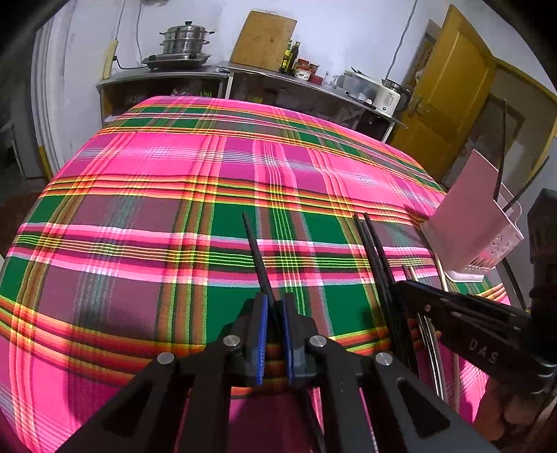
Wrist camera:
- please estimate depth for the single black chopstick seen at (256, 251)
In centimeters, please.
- 15.2 cm
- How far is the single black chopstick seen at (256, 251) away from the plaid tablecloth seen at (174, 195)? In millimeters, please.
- 86 mm
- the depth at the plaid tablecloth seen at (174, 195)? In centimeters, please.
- 16.3 cm
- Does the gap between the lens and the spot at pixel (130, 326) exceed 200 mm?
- nope
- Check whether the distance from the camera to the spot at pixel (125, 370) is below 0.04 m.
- nope
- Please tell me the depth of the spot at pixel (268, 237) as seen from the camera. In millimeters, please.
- 163 mm
